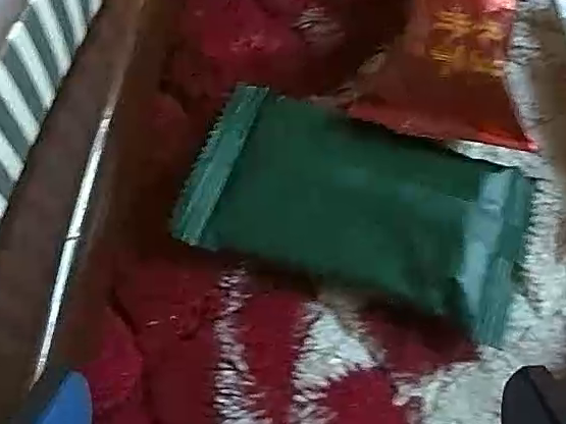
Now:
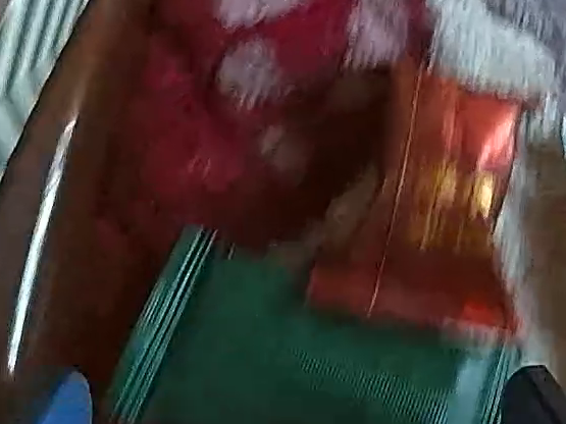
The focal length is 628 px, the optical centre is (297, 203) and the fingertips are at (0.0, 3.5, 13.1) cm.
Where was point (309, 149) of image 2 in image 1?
[343, 22]
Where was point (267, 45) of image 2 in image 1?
out of view
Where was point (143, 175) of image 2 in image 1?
[201, 49]
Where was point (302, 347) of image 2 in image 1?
[344, 174]
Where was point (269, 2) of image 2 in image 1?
out of view
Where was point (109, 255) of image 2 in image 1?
[172, 118]
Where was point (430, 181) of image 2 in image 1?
[444, 24]
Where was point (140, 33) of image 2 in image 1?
out of view
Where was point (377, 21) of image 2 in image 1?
out of view
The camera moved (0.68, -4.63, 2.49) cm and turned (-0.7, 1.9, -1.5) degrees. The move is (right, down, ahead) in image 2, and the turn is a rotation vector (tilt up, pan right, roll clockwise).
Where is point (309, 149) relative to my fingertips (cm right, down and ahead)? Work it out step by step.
In image 1: (343, 22)
Lens distortion: small
Without the rotation = (343, 22) rotated by (0.7, -1.9, 1.5) degrees = (327, 15)
Parallax in y = 15 - 149 = -134 px
Pixels from centre = 15 - 203 = -188 px
Depth = (focal length * move down - pixels from centre * move ahead) / parallax = (628 * (-4.63) - (-188) * 2.49) / (-134) = (-2907.64 - (-468.12)) / (-134) = -2439.52 / (-134) = 18.2 cm
Right of the camera = (x - centre x) * depth / focal length = (309 - 297) * 18.2 / 628 = 0.3 cm
Down from the camera = (y - centre y) * depth / focal length = (149 - 203) * 18.2 / 628 = -1.6 cm
Offset = (right, down, depth) - fingertips = (0.3, -1.6, 18.2) - (0.0, 3.5, 13.1) = (0.3, -5.1, 5.1) cm
Would closing now pinch that exact spot? no
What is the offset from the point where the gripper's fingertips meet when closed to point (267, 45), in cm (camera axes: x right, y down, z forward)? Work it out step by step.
In image 1: out of view, so can't triangulate
Depth ≈ 18.1 cm
Right of the camera ≈ -0.9 cm
Down from the camera ≈ -4.7 cm
Offset = (right, down, depth) - fingertips = (-0.9, -4.7, 18.1) - (0.0, 3.5, 13.1) = (-0.9, -8.2, 5.0) cm
Would closing now pinch that exact spot? no
